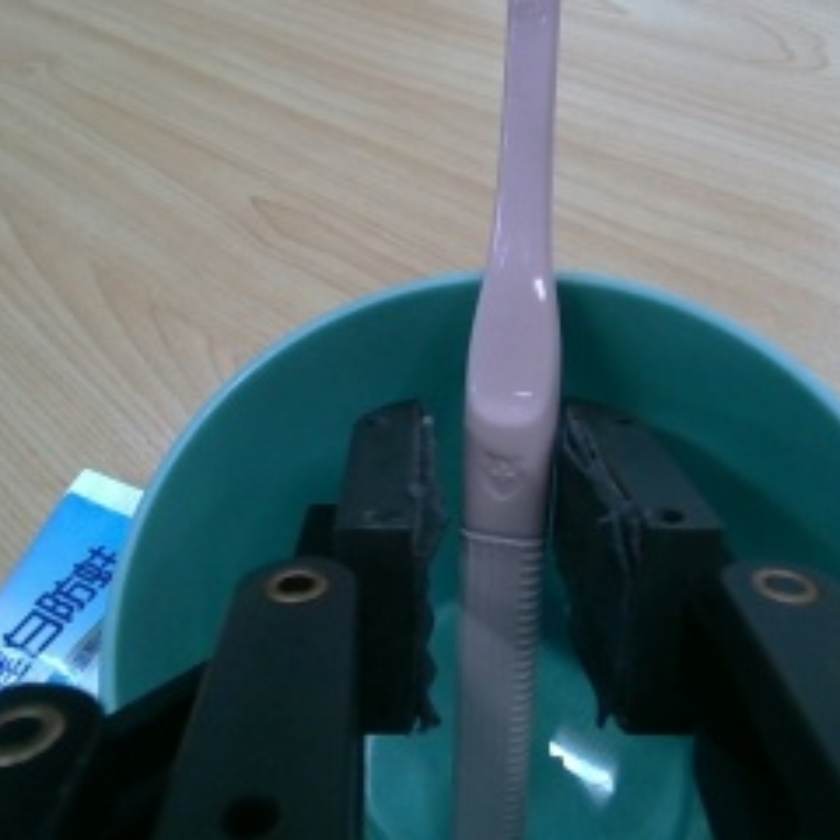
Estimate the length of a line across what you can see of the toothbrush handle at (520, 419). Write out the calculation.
Real size ≈ 1.0 cm
Edges: (468, 418), (556, 421)
Apparent size = √((556 - 468)² + (421 - 418)²) = 88 px
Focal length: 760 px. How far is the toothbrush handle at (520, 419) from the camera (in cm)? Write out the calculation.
Depth = focal length · real size / apparent size = 760 · 1.0 / 88 = 8.6 cm
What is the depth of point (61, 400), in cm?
23.0
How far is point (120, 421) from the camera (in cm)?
22.3
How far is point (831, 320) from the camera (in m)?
0.213
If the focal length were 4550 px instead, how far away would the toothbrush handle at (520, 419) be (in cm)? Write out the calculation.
Depth = focal length · real size / apparent size = 4550 · 1.0 / 88 = 51.7 cm
